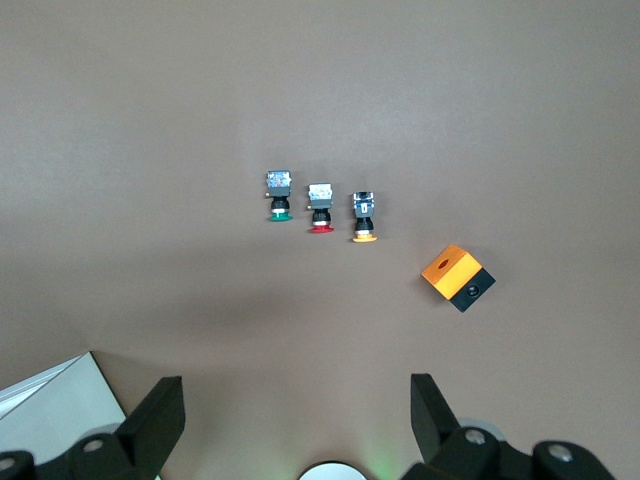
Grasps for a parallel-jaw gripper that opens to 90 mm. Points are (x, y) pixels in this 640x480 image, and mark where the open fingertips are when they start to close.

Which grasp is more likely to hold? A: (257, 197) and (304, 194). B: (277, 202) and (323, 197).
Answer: A

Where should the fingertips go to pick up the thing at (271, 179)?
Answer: [[263, 196], [297, 195]]

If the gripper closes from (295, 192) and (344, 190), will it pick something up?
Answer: Yes

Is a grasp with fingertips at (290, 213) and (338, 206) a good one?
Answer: No

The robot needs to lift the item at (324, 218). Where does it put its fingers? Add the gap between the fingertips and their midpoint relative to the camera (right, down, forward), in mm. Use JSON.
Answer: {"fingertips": [[302, 208], [337, 206]], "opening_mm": 56, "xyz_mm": [-4, -55, 625]}

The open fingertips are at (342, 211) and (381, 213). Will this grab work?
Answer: Yes

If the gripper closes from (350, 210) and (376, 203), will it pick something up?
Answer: Yes

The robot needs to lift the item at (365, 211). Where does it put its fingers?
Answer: [[348, 215], [377, 215]]

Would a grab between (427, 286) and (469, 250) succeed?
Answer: Yes

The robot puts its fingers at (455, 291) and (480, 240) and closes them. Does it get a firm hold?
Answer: No

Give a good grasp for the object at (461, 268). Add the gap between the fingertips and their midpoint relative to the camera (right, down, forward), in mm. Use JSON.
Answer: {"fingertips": [[438, 298], [477, 256]], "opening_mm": 90, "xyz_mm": [214, 57, 608]}

